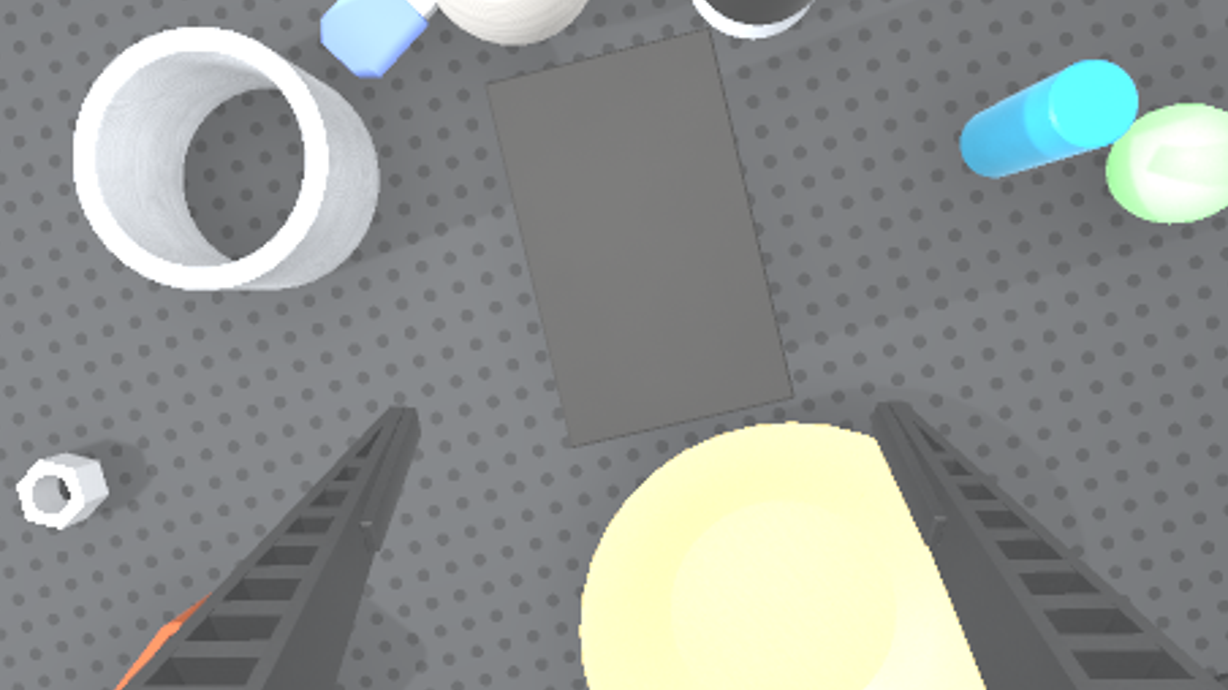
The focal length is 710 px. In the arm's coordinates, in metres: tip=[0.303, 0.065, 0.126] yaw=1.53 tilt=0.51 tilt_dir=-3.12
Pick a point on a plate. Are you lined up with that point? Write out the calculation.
Plate: at (781, 620)
Spot straight below the gripper: (645, 384)
Offset right in the picture ≈ 0.056 m
Offset up in the picture ≈ -0.111 m
Picture right, in the arm's axes = (cos(yaw), sin(yaw)) = (cos(1.53), sin(1.53)) = (0.041, 0.999)
Picture up, in the arm's axes = (-sin(yaw), cos(yaw)) = (-0.999, 0.041)
Move = offset right × picture right + offset up × picture up = 0.056 × (0.041, 0.999) + (-0.111) × (-0.999, 0.041) = (0.113, 0.051) m
New position = tip + move = (0.303, 0.065) + (0.113, 0.051) = (0.416, 0.116) m
Distance to move = √(0.113² + 0.051²) = 0.124 m
Lined up (within 0.02 m)? 0.124 ≥ 0.02, so no
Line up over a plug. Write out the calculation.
Plug: at (378, 17)
Spot straight below the gripper: (645, 384)
Offset right in the picture ≈ -0.104 m
Offset up in the picture ≈ 0.135 m
Picture right, in the arm's axes = (cos(yaw), sin(yaw)) = (cos(1.53), sin(1.53)) = (0.041, 0.999)
Picture up, in the arm's axes = (-sin(yaw), cos(yaw)) = (-0.999, 0.041)
Move = offset right × picture right + offset up × picture up = -0.104 × (0.041, 0.999) + 0.135 × (-0.999, 0.041) = (-0.139, -0.098) m
New position = tip + move = (0.303, 0.065) + (-0.139, -0.098) = (0.164, -0.033) m
Distance to move = √((-0.139)² + (-0.098)²) = 0.170 m
Already lined up (within 0.02 m)? 0.170 ≥ 0.02, so no
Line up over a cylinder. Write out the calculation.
Cylinder: at (1052, 120)
Spot straight below the gripper: (645, 384)
Offset right in the picture ≈ 0.129 m
Offset up in the picture ≈ 0.077 m
Picture right, in the arm's axes = (cos(yaw), sin(yaw)) = (cos(1.53), sin(1.53)) = (0.041, 0.999)
Picture up, in the arm's axes = (-sin(yaw), cos(yaw)) = (-0.999, 0.041)
Move = offset right × picture right + offset up × picture up = 0.129 × (0.041, 0.999) + 0.077 × (-0.999, 0.041) = (-0.072, 0.132) m
New position = tip + move = (0.303, 0.065) + (-0.072, 0.132) = (0.231, 0.197) m
Distance to move = √((-0.072)² + 0.132²) = 0.150 m
Already lined up (within 0.02 m)? 0.150 ≥ 0.02, so no
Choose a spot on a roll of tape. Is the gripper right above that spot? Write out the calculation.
Roll of tape: at (153, 145)
Spot straight below the gripper: (645, 384)
Offset right in the picture ≈ -0.192 m
Offset up in the picture ≈ 0.084 m
Picture right, in the arm's axes = (cos(yaw), sin(yaw)) = (cos(1.53), sin(1.53)) = (0.041, 0.999)
Picture up, in the arm's axes = (-sin(yaw), cos(yaw)) = (-0.999, 0.041)
Move = offset right × picture right + offset up × picture up = -0.192 × (0.041, 0.999) + 0.084 × (-0.999, 0.041) = (-0.092, -0.188) m
New position = tip + move = (0.303, 0.065) + (-0.092, -0.188) = (0.211, -0.123) m
Distance to move = √((-0.092)² + (-0.188)²) = 0.209 m
Lined up (within 0.02 m)? 0.209 ≥ 0.02, so no
